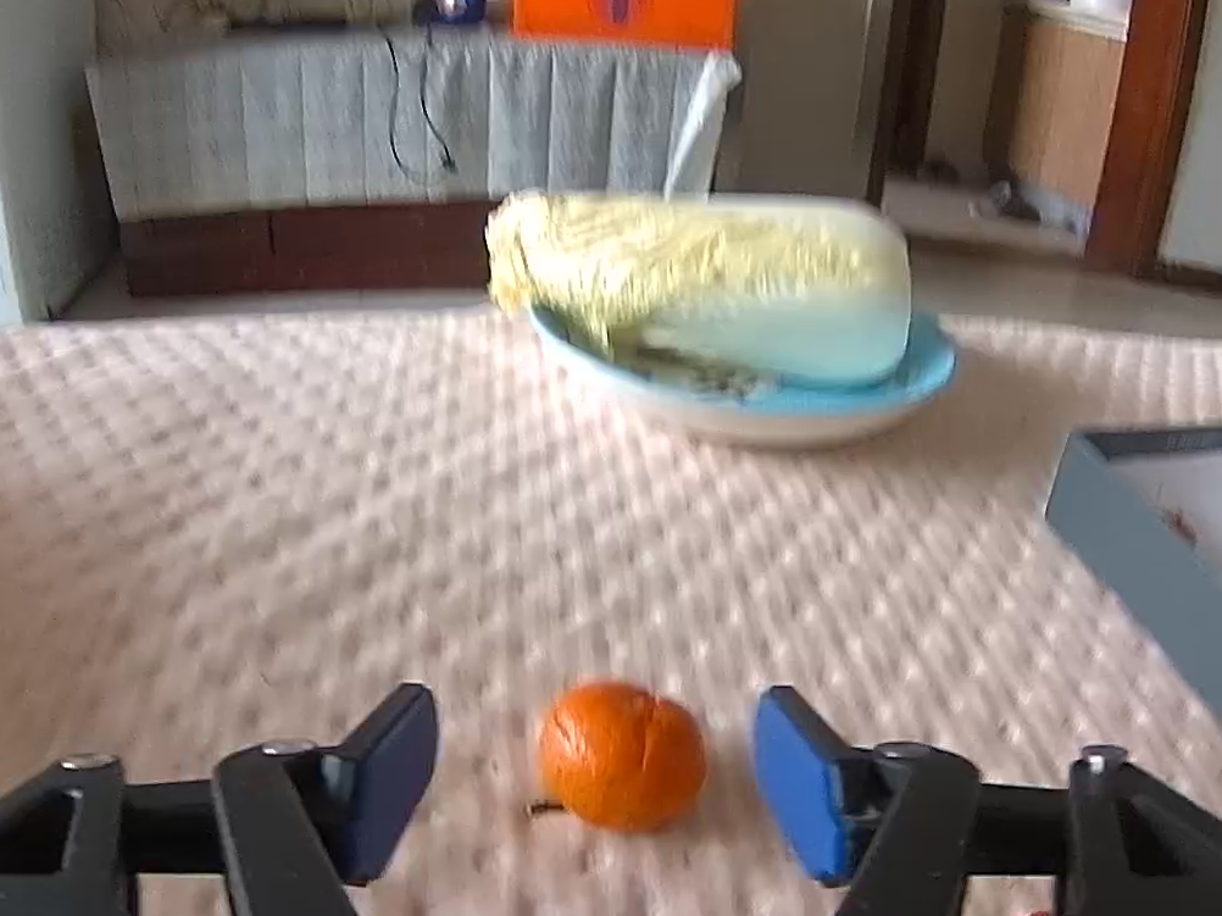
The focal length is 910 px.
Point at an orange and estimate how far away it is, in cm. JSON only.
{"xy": [621, 756], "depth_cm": 20.5}
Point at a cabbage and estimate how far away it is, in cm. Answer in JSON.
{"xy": [696, 284], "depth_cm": 39.1}
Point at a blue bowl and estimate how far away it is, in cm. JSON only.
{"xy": [922, 382], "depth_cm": 39.2}
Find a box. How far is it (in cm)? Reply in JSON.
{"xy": [1172, 559], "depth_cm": 27.1}
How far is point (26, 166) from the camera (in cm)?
138.1
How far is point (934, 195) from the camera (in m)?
2.953
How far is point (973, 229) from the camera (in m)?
2.631
